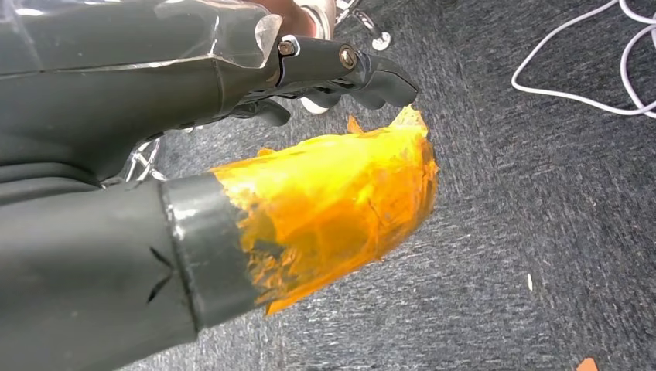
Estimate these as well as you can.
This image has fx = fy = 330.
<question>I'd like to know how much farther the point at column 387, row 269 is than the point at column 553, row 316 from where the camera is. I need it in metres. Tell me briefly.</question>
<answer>Around 0.147 m deeper.</answer>
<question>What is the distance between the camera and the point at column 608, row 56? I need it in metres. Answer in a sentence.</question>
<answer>I'd say 0.517 m.</answer>
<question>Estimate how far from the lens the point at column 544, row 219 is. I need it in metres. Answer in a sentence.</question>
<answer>I'd estimate 0.512 m.</answer>
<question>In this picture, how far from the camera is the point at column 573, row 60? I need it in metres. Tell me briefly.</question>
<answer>0.544 m or so.</answer>
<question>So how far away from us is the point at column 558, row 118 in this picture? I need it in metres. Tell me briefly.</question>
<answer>Roughly 0.537 m.</answer>
